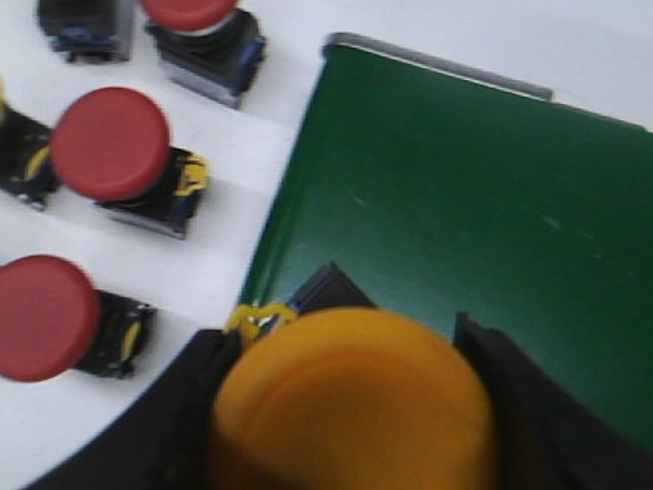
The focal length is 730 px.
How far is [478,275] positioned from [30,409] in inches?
7.23

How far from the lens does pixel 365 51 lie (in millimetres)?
246

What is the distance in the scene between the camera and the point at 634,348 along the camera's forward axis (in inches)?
8.92

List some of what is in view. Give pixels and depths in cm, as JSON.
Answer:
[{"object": "yellow button", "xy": [350, 444], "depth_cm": 9.4}]

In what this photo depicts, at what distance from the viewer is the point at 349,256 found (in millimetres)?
234

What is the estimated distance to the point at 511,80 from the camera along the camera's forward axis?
24.3 centimetres

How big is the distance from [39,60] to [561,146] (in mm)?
224

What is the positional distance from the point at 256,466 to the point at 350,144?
6.26 inches

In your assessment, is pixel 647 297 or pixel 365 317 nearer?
pixel 365 317

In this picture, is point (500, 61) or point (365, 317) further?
point (500, 61)

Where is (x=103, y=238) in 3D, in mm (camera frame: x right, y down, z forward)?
(-93, -3, 305)

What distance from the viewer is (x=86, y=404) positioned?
293 millimetres

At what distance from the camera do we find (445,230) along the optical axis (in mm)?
235

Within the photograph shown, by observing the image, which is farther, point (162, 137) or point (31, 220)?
point (31, 220)

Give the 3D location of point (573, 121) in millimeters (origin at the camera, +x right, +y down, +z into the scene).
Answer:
(83, -41, 241)

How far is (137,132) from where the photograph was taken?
0.771 ft

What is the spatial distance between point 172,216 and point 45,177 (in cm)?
5.5

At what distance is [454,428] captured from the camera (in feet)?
0.313
